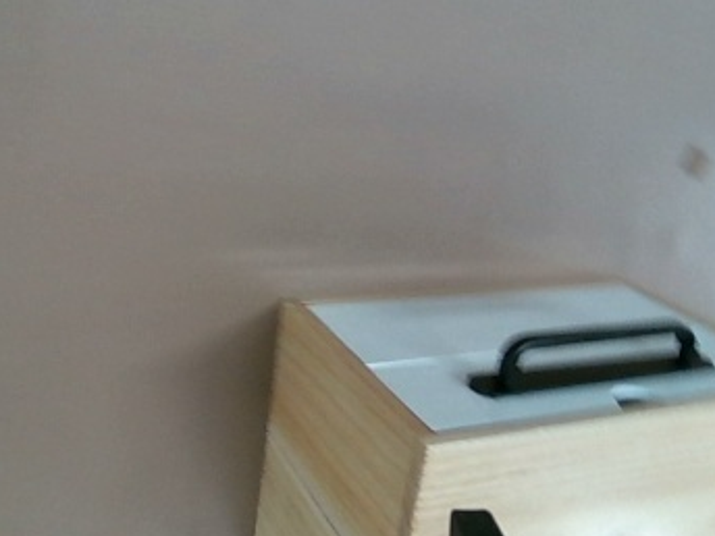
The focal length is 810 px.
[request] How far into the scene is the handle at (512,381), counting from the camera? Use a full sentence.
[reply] The estimated depth of the handle at (512,381) from the camera is 503mm.
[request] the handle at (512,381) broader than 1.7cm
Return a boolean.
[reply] true
